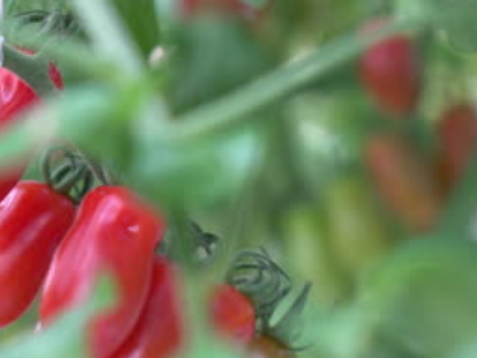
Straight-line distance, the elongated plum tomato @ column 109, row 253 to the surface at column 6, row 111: nine centimetres.
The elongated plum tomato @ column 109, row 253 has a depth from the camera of sixty-nine centimetres.
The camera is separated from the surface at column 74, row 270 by seventy-one centimetres.
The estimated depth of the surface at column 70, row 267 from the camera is seventy-one centimetres.
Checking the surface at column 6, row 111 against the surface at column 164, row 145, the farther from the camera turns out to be the surface at column 6, row 111.
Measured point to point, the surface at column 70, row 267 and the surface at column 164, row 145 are twenty-two centimetres apart.
